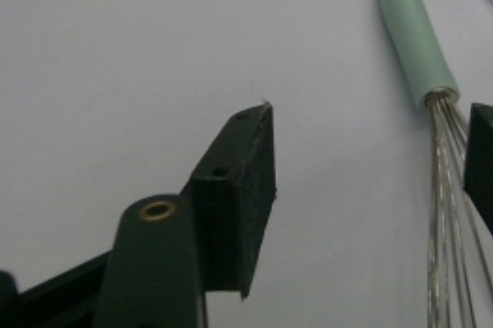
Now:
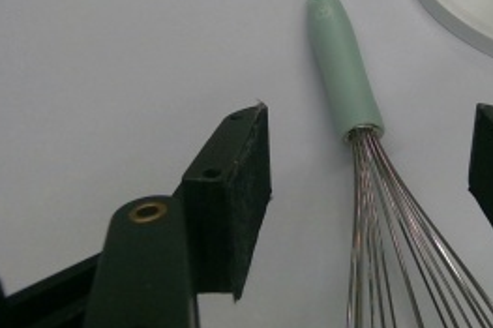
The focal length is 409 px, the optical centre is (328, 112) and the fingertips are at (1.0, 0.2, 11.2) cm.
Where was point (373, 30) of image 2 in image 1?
[438, 13]
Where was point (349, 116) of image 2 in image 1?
[425, 81]
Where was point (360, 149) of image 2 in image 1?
[437, 112]
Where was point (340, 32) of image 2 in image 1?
[413, 7]
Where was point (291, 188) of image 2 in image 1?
[354, 157]
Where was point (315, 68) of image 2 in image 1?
[383, 41]
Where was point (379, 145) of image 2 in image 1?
[454, 109]
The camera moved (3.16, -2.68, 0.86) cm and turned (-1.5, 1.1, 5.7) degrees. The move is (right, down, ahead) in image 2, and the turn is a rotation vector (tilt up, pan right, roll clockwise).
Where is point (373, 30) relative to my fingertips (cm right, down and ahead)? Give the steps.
Match in image 1: (438, 13)
Lens distortion: small
With the camera's turn undone = (438, 13) rotated by (1.5, -1.1, -5.7) degrees = (419, -8)
Parallax in x = 419 - 373 = 46 px
Pixels from centre = 419 - 328 = 91 px
Depth = (focal length * move right - pixels from centre * move ahead) / parallax = (409 * 3.16 - 91 * 0.86) / 46 = (1292.44 - 78.26) / 46 = 1214.18 / 46 = 26.4 cm
Right of the camera = (x - centre x) * depth / focal length = (373 - 328) * 26.4 / 409 = 2.9 cm
Down from the camera = (y - centre y) * depth / focal length = (30 - 112) * 26.4 / 409 = -5.3 cm
From the fingertips = (right, down, depth) - fingertips = (2.9, -5.3, 26.4) - (1.0, 0.2, 11.2) = (1.9, -5.5, 15.2) cm
If I closed now, would that point be between the fingertips? no
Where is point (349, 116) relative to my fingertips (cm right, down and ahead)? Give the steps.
Match in image 1: (425, 81)
Lens distortion: small
With the camera's turn undone = (425, 81) rotated by (1.5, -1.1, -5.7) degrees = (413, 61)
Parallax in x = 413 - 349 = 64 px
Pixels from centre = 413 - 328 = 85 px
Depth = (focal length * move right - pixels from centre * move ahead) / parallax = (409 * 3.16 - 85 * 0.86) / 64 = (1292.44 - 73.1) / 64 = 1219.34 / 64 = 19.1 cm
Right of the camera = (x - centre x) * depth / focal length = (349 - 328) * 19.1 / 409 = 1.0 cm
Down from the camera = (y - centre y) * depth / focal length = (116 - 112) * 19.1 / 409 = 0.2 cm
From the fingertips = (right, down, depth) - fingertips = (1.0, 0.2, 19.1) - (1.0, 0.2, 11.2) = (0.0, 0.0, 7.9) cm
If I closed now, would that point be between the fingertips? no
